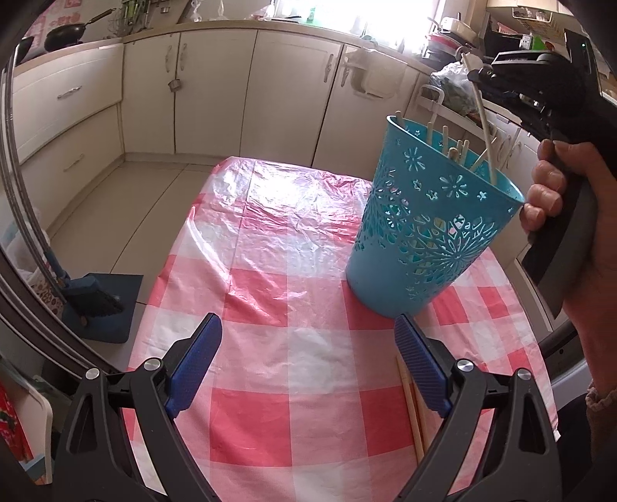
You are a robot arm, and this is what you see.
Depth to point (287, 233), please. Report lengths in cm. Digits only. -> 27.0
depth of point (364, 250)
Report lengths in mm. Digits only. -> 203
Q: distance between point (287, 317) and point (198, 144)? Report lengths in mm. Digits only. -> 1169
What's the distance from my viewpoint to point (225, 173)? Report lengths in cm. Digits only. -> 32.6
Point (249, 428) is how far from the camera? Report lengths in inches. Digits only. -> 4.9
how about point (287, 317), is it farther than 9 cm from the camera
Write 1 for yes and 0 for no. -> 1
